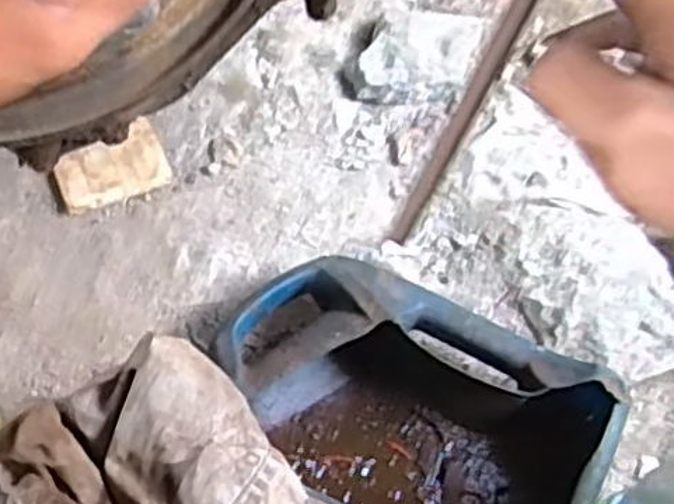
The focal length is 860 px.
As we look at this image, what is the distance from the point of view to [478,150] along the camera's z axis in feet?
2.82

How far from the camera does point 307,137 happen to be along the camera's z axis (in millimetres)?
855

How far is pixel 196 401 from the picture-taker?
19.47 inches

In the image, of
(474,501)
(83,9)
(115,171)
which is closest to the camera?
(83,9)

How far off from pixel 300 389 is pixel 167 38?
42.9 centimetres

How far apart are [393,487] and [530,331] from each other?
19.3 cm

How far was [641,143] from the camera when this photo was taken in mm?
259

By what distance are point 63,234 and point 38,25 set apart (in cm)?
54.5

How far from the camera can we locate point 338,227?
82.2 cm

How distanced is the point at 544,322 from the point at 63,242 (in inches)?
17.26

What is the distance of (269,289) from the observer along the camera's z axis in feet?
2.39

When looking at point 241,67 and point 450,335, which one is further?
point 241,67

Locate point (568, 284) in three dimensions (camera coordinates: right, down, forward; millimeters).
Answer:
(202, 32, 792)

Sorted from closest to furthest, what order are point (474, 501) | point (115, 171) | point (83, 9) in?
point (83, 9)
point (474, 501)
point (115, 171)

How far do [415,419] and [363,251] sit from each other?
0.555 feet

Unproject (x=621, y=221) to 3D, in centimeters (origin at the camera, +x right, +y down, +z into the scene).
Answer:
(25.9, -2.4, 83.6)

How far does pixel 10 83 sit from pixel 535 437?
57.8 cm

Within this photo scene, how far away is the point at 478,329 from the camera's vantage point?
717 millimetres

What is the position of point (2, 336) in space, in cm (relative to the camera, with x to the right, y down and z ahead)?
(-29.4, 7.3, 72.1)

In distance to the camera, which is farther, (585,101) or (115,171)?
(115,171)

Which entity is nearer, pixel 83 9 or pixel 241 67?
pixel 83 9

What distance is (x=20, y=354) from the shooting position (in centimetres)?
71.7

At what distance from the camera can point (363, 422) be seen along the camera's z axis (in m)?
0.72
